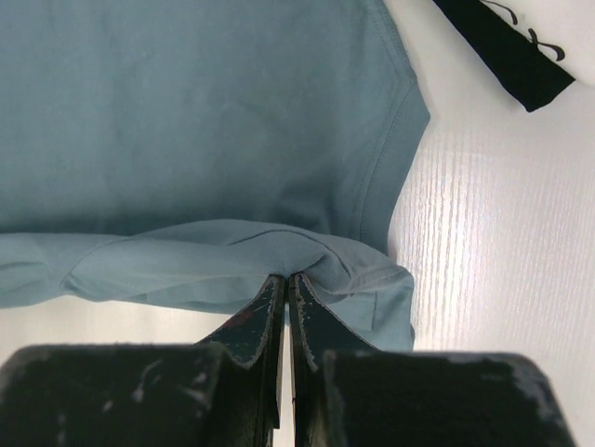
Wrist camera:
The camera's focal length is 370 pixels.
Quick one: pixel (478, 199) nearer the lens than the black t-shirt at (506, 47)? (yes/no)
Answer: No
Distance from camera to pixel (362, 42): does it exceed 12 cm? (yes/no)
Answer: Yes
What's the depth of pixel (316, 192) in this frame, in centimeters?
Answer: 26.5
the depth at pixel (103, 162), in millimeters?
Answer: 293
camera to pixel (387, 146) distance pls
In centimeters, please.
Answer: 25.0
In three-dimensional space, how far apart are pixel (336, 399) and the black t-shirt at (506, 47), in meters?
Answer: 0.224
